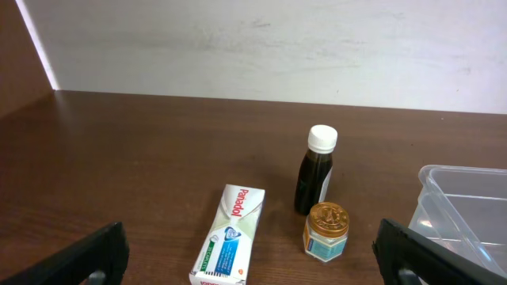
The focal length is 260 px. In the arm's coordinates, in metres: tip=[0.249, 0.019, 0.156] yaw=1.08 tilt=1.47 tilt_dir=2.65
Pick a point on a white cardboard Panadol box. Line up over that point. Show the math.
White cardboard Panadol box: pixel (220, 266)
Going straight down, the gripper lands: below the picture
Error right in the picture ≈ -0.026 m
Error up in the picture ≈ 0.076 m
Picture right, in the arm's axes = (cos(yaw), sin(yaw)) = (cos(1.08), sin(1.08)) = (0.471, 0.882)
Picture up, in the arm's axes = (-sin(yaw), cos(yaw)) = (-0.882, 0.471)
Move = error right × picture right + error up × picture up = -0.026 × (0.471, 0.882) + 0.076 × (-0.882, 0.471) = (-0.079, 0.013) m
Goal = tip + move = (0.249, 0.019) + (-0.079, 0.013) = (0.170, 0.032) m
Length of the move = √((-0.079)² + 0.013²) = 0.080 m
Lined up before moving (within 0.02 m)? 0.080 ≥ 0.02, so no
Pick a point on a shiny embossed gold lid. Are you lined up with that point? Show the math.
Shiny embossed gold lid: pixel (328, 218)
Going straight down, the gripper lands: below the picture
Error right in the picture ≈ 0.079 m
Error up in the picture ≈ 0.119 m
Picture right, in the arm's axes = (cos(yaw), sin(yaw)) = (cos(1.08), sin(1.08)) = (0.471, 0.882)
Picture up, in the arm's axes = (-sin(yaw), cos(yaw)) = (-0.882, 0.471)
Move = error right × picture right + error up × picture up = 0.079 × (0.471, 0.882) + 0.119 × (-0.882, 0.471) = (-0.068, 0.126) m
Goal = tip + move = (0.249, 0.019) + (-0.068, 0.126) = (0.181, 0.145) m
Length of the move = √((-0.068)² + 0.126²) = 0.143 m
Lined up (within 0.02 m)? 0.143 ≥ 0.02, so no
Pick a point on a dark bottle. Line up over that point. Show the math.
Dark bottle: pixel (314, 177)
Going straight down, the gripper lands: below the picture
Error right in the picture ≈ 0.072 m
Error up in the picture ≈ 0.167 m
Picture right, in the arm's axes = (cos(yaw), sin(yaw)) = (cos(1.08), sin(1.08)) = (0.471, 0.882)
Picture up, in the arm's axes = (-sin(yaw), cos(yaw)) = (-0.882, 0.471)
Move = error right × picture right + error up × picture up = 0.072 × (0.471, 0.882) + 0.167 × (-0.882, 0.471) = (-0.113, 0.142) m
Goal = tip + move = (0.249, 0.019) + (-0.113, 0.142) = (0.136, 0.161) m
Length of the move = √((-0.113)² + 0.142²) = 0.181 m
Lined up before moving (within 0.02 m)? 0.181 ≥ 0.02, so no
